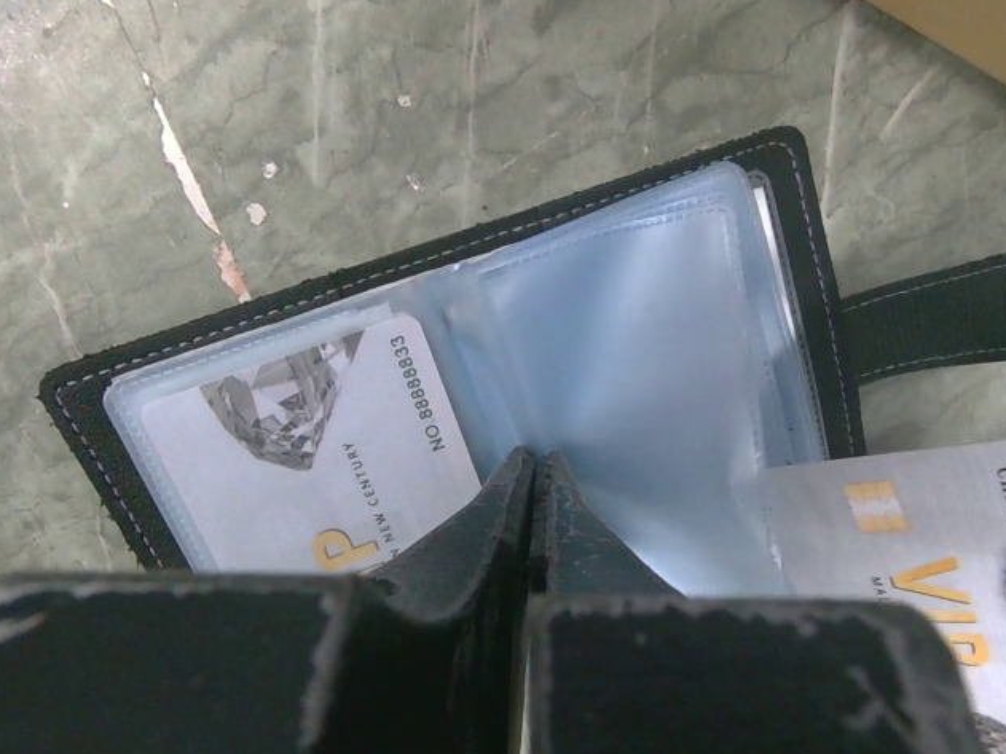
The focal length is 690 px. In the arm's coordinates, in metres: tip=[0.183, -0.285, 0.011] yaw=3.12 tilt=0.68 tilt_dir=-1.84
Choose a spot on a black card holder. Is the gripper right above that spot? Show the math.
Black card holder: pixel (1002, 308)
Going straight down, the gripper lands at: (533, 454)
Gap right in the picture ≈ 0.084 m
Gap up in the picture ≈ 0.037 m
Picture right, in the arm's axes = (cos(yaw), sin(yaw)) = (cos(3.12), sin(3.12)) = (-1.000, 0.022)
Picture up, in the arm's axes = (-sin(yaw), cos(yaw)) = (-0.022, -1.000)
Move = gap right × picture right + gap up × picture up = 0.084 × (-1.000, 0.022) + 0.037 × (-0.022, -1.000) = (-0.085, -0.035) m
New position = tip + move = (0.183, -0.285) + (-0.085, -0.035) = (0.098, -0.320) m
Distance to move = √((-0.085)² + (-0.035)²) = 0.092 m
Lined up (within 0.02 m)? 0.092 ≥ 0.02, so no
